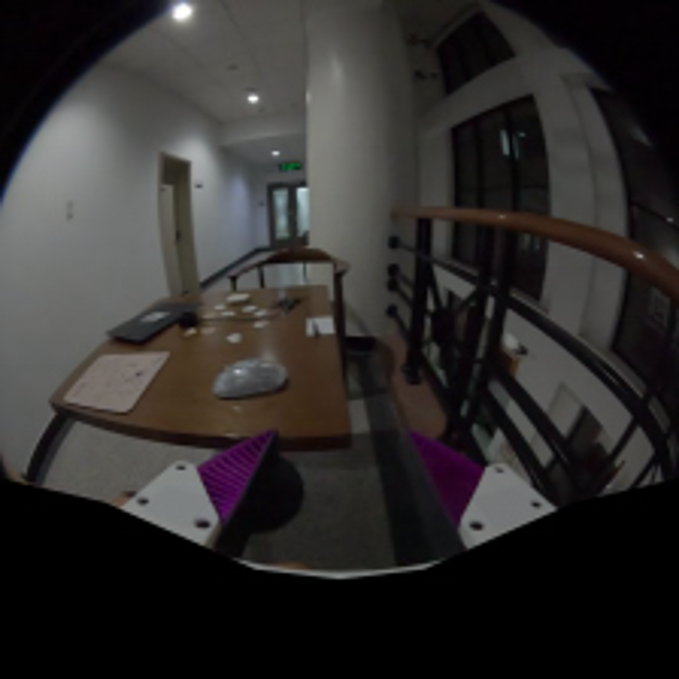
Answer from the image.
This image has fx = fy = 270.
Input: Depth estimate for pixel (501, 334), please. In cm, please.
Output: 64.9
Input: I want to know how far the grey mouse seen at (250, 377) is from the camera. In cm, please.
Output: 41.1
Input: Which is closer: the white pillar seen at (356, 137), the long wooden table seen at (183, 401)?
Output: long wooden table
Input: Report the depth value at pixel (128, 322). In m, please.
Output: 0.665
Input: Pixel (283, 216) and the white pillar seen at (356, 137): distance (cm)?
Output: 594.9
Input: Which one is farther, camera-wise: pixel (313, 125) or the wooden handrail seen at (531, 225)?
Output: pixel (313, 125)
